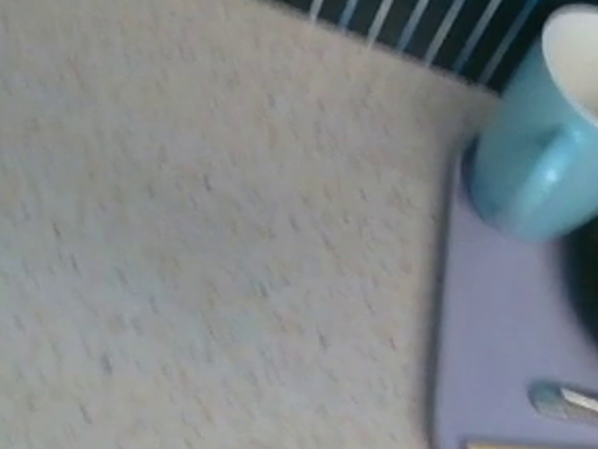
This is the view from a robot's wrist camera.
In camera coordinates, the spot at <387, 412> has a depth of 35.7 cm.
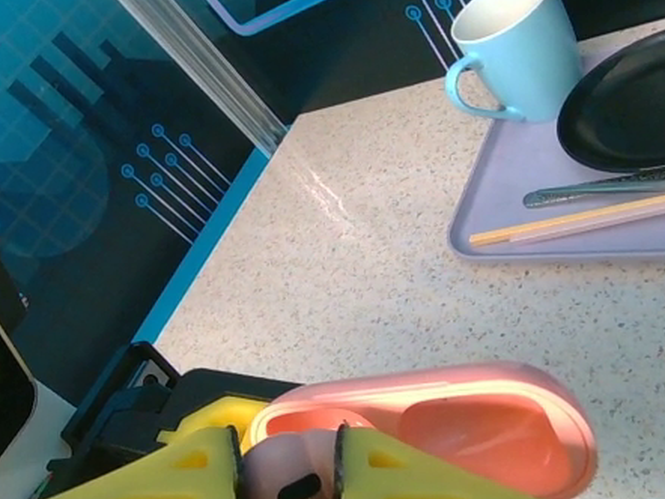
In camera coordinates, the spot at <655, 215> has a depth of 39.6 cm.
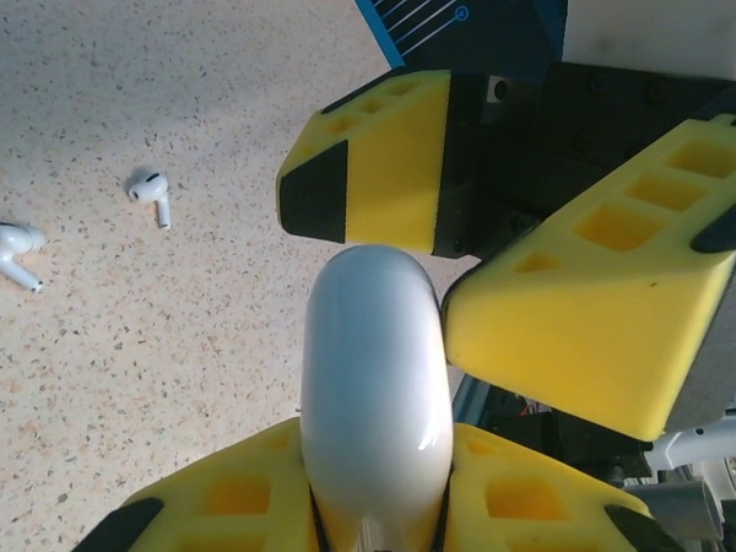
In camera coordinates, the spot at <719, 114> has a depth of 8.8 cm.
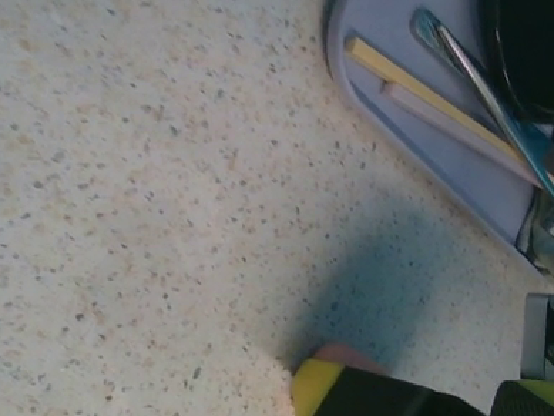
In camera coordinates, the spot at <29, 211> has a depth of 18.0 cm.
